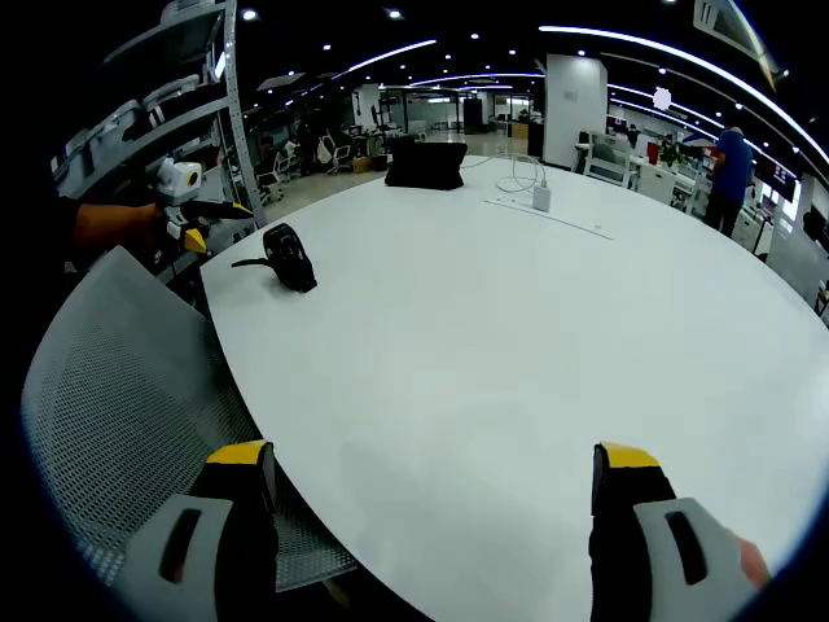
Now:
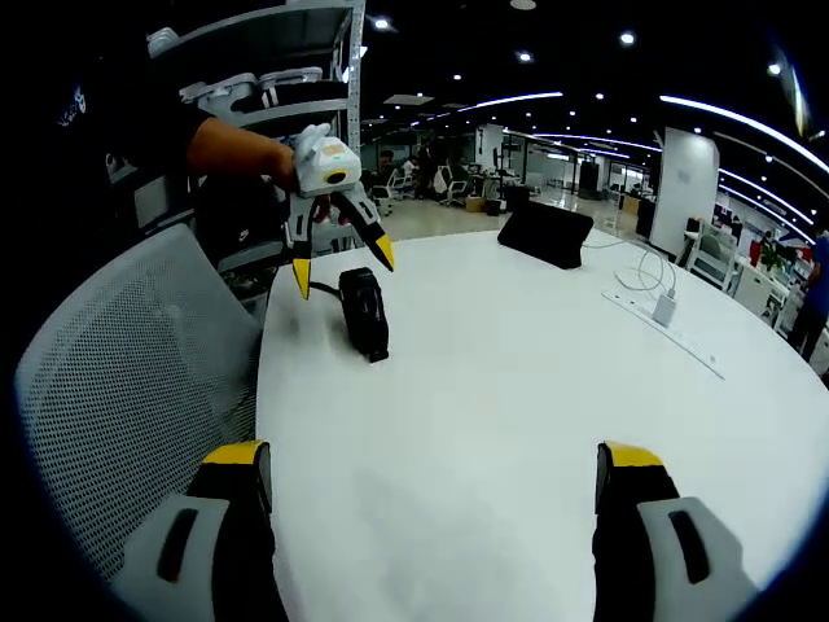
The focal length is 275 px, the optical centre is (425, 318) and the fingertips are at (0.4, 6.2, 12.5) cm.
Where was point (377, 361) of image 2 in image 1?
[308, 290]
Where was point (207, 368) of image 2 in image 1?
[176, 364]
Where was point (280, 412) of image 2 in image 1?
[245, 370]
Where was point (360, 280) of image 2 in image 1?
[280, 232]
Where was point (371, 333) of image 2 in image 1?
[298, 271]
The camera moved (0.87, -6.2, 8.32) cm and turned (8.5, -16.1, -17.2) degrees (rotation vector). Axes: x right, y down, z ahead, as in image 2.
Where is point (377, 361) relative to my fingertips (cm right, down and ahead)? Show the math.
Same point in image 1: (308, 290)
Lens distortion: too large to triangulate
Estimated depth ≈ 31.2 cm
Right of the camera ≈ -5.6 cm
Down from the camera ≈ 5.0 cm
From the fingertips = (right, down, depth) − fingertips = (-5.6, 5.0, 31.2) − (0.4, 6.2, 12.5) = (-6.0, -1.2, 18.7) cm
Between the fingers? no
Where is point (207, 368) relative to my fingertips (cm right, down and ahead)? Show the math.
Same point in image 1: (176, 364)
Lens distortion: too large to triangulate
Estimated depth ≈ 22.1 cm
Right of the camera ≈ -23.1 cm
Down from the camera ≈ 5.4 cm
From the fingertips = (right, down, depth) − fingertips = (-23.1, 5.4, 22.1) − (0.4, 6.2, 12.5) = (-23.5, -0.8, 9.6) cm
Between the fingers? no
